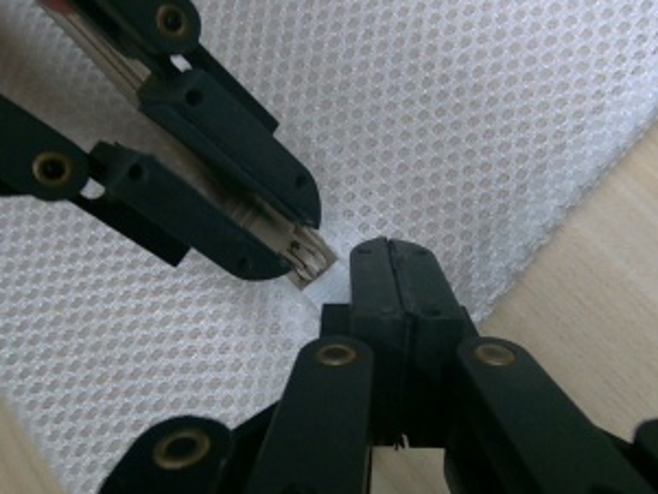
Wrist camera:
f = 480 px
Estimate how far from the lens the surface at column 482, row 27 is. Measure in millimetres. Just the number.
121
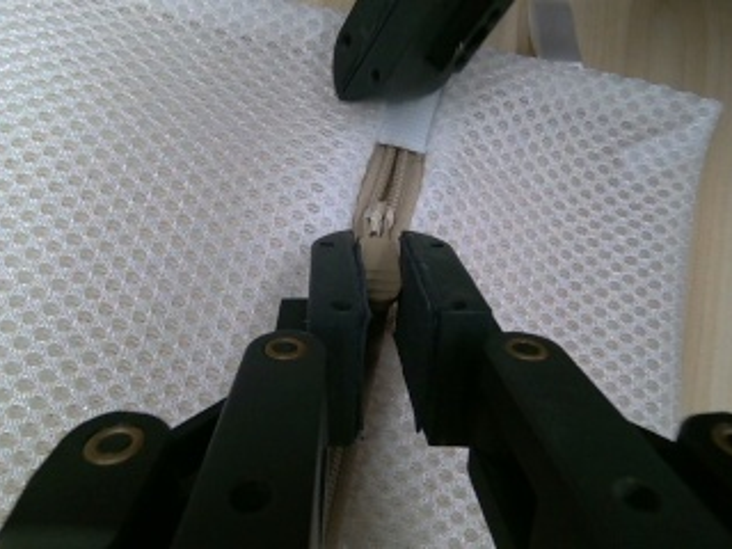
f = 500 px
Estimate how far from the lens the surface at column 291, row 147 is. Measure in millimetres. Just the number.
123
